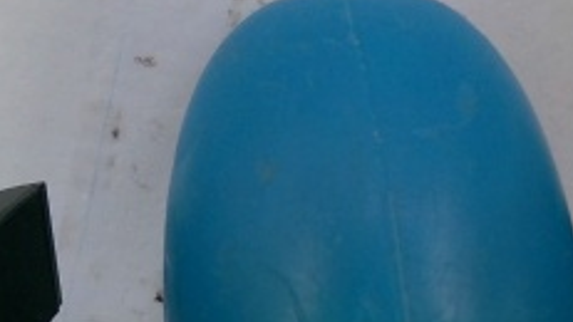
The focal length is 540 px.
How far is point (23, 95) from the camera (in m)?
0.215
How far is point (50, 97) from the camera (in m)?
0.215
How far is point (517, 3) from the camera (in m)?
0.205
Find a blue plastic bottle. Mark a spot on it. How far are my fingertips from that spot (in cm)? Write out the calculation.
Where the fingertips would meet: at (309, 226), depth ~ 11.4 cm
Blue plastic bottle: at (370, 201), depth ~ 5.3 cm
Forward = object depth - fingertip depth = 5.3 - 11.4 = -6.1 cm
Right of the fingertips ~ 0.1 cm
Down from the fingertips ~ -0.6 cm
Straight-line distance = sqrt(forward**2 + right**2 + down**2) = sqrt((-6.1)**2 + 0.1**2 + (-0.6)**2) = 6.1 cm
